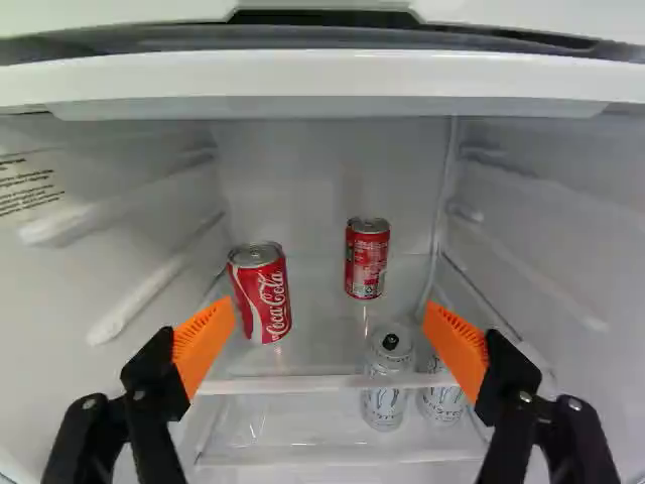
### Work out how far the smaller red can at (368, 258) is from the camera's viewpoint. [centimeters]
30.1 centimeters

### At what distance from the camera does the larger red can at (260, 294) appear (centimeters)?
23.9 centimeters

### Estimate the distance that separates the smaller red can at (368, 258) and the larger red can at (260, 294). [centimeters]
13.6 centimeters

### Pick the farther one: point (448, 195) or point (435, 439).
point (448, 195)

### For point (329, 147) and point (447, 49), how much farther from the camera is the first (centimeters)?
26.5 centimeters

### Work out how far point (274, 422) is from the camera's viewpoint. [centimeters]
35.9 centimeters

